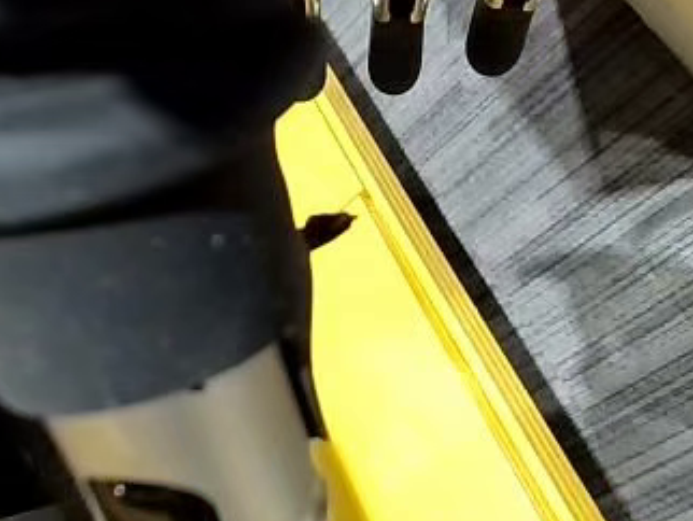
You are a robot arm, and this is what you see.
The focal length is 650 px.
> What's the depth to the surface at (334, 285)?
~52.4 cm
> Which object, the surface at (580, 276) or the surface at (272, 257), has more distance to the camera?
the surface at (580, 276)
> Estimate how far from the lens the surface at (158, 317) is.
~6.8 cm
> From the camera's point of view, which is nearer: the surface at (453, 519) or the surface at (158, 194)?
the surface at (158, 194)
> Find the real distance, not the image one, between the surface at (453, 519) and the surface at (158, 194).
~45.4 cm
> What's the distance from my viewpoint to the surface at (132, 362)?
~7.0 cm
